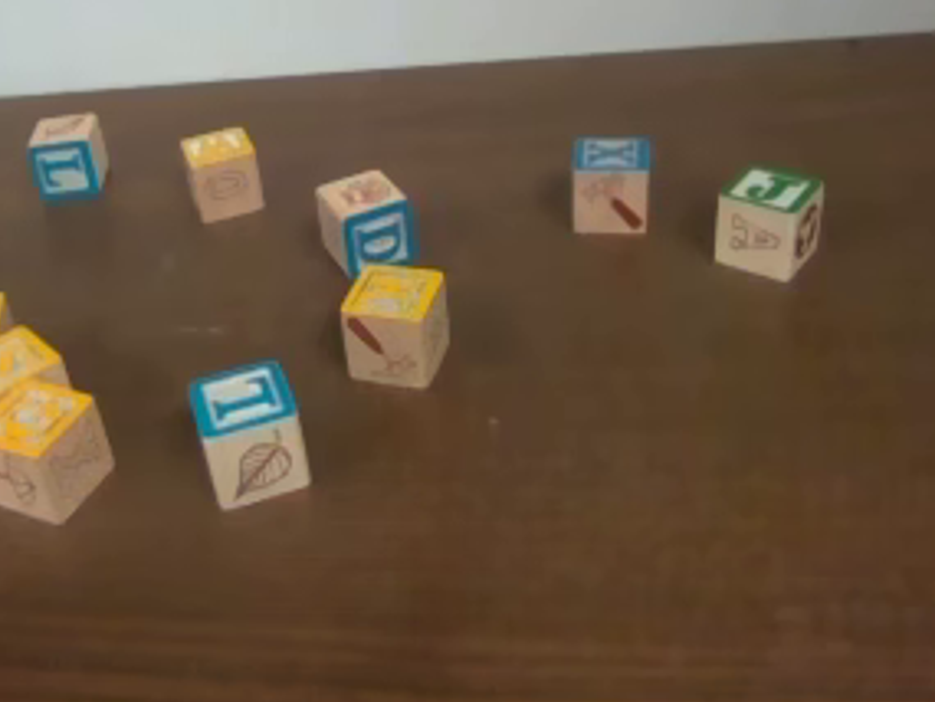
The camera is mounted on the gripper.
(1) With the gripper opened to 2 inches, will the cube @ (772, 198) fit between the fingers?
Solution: Yes.
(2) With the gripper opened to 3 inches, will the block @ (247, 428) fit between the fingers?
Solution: Yes.
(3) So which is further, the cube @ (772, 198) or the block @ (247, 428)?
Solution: cube
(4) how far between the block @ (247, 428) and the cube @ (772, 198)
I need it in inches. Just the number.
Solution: 8.8
